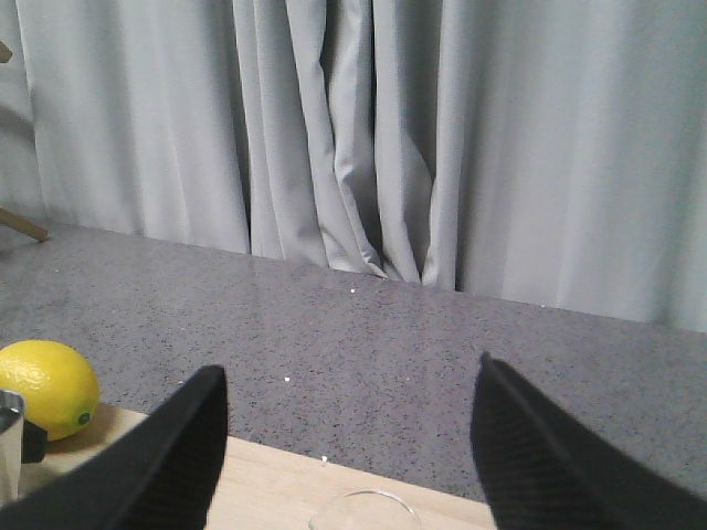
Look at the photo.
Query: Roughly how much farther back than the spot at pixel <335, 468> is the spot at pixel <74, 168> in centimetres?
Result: 45.6 centimeters
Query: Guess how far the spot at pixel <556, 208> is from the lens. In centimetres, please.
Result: 57.6 centimeters
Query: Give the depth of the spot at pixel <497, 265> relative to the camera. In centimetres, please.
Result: 63.9 centimeters
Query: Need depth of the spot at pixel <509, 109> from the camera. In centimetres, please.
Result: 57.6 centimeters
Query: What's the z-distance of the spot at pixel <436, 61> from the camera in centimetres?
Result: 56.7 centimeters
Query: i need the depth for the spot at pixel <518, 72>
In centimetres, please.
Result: 56.0 centimeters
